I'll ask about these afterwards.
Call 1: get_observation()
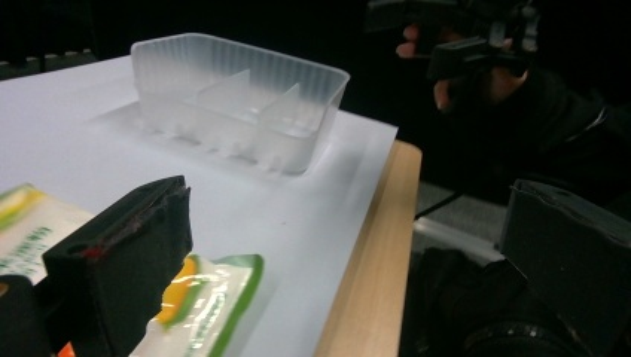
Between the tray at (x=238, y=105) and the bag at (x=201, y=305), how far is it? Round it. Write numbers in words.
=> Twelve inches
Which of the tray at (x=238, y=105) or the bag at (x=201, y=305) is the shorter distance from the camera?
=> The bag
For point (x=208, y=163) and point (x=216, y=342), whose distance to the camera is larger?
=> Point (x=208, y=163)
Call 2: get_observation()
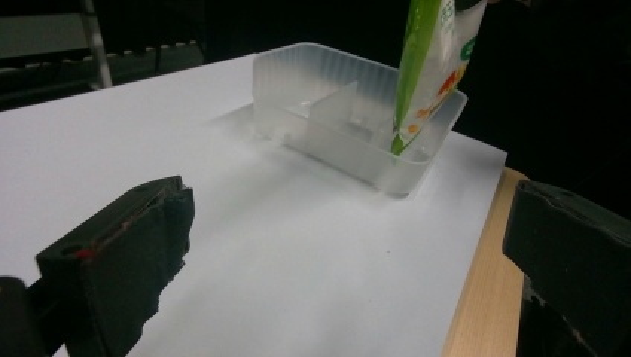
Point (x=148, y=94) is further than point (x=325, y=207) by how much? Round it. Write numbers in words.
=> Five inches
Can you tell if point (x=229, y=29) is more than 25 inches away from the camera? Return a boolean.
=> True
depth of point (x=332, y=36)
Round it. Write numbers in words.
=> Forty-one inches
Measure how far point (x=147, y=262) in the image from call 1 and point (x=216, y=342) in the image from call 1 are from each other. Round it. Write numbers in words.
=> Six inches
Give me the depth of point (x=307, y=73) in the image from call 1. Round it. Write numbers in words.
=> Seventeen inches
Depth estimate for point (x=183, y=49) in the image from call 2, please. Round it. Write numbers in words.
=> Ninety-three inches
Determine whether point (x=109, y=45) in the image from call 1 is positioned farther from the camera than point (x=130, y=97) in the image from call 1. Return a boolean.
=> True
